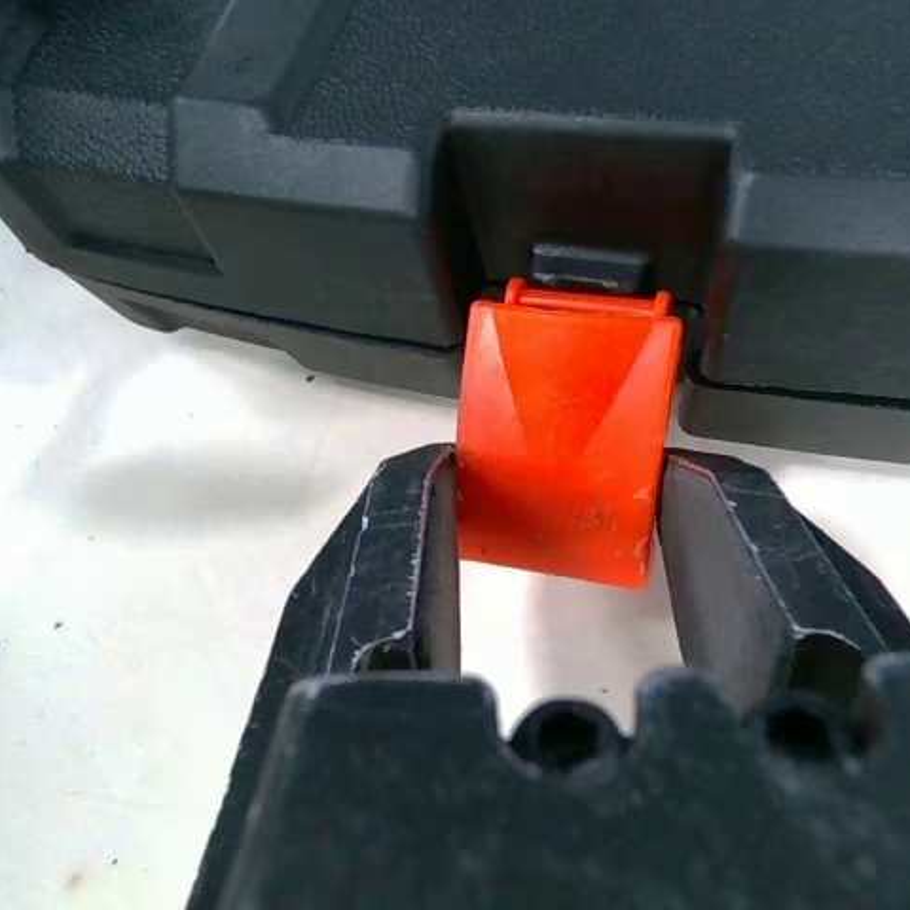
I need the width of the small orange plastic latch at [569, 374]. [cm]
2.8 centimetres
